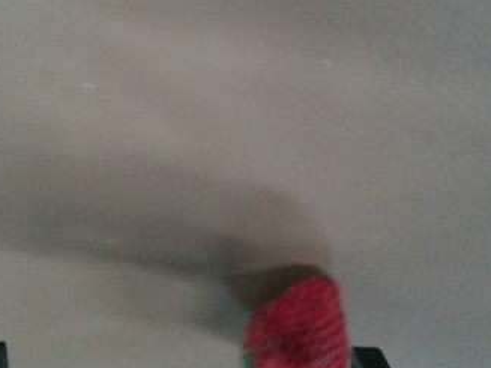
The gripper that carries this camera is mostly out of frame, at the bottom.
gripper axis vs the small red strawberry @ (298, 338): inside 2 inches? Yes
